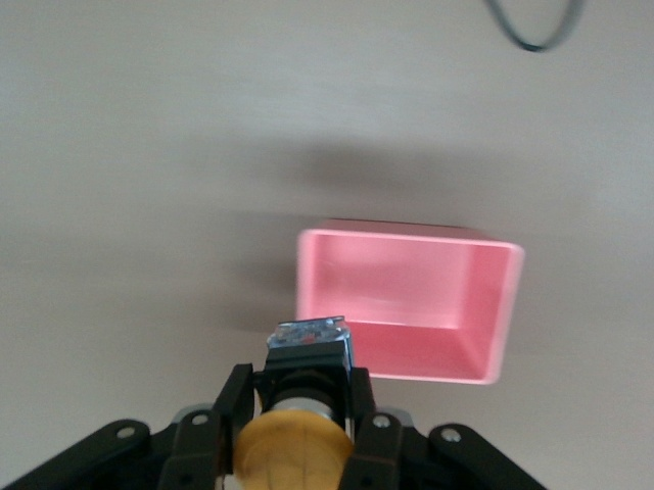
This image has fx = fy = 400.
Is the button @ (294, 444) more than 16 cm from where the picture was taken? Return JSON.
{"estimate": false}
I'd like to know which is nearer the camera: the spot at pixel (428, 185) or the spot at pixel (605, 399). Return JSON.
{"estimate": "spot at pixel (428, 185)"}
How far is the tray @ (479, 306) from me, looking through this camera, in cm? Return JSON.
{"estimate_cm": 32.6}
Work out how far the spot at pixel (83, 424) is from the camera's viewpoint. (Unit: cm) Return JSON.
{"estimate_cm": 39.7}
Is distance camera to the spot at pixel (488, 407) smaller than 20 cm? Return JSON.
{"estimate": false}
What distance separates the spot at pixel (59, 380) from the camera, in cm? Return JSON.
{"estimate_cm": 38.3}
